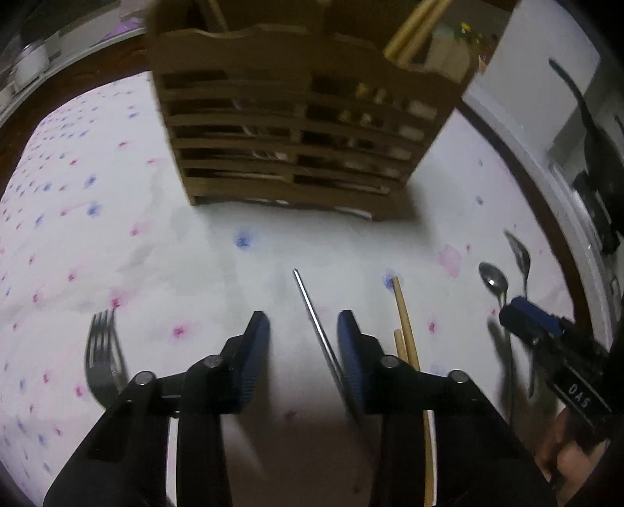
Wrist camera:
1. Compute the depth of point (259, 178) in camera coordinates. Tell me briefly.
From the viewpoint of this photo, point (259, 178) is 5.4 in away.
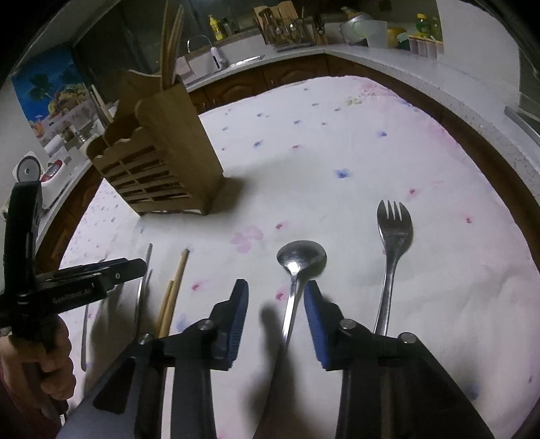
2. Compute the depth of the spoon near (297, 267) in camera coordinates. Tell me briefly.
From the viewpoint of this photo, the spoon near (297, 267) is 5.8 in away.
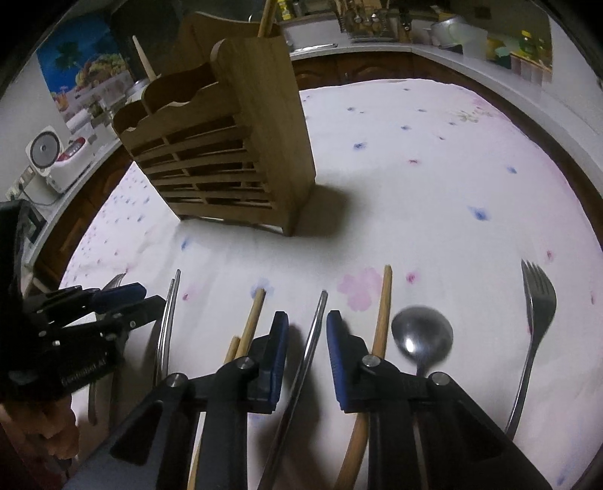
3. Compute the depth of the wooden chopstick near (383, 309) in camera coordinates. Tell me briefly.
From the viewpoint of this photo, the wooden chopstick near (383, 309) is 4.8 in away.
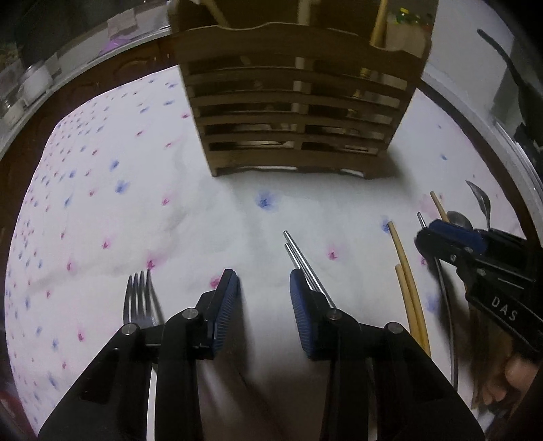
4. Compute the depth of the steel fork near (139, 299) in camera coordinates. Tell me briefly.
From the viewpoint of this photo, the steel fork near (139, 299) is 4.5 in away.
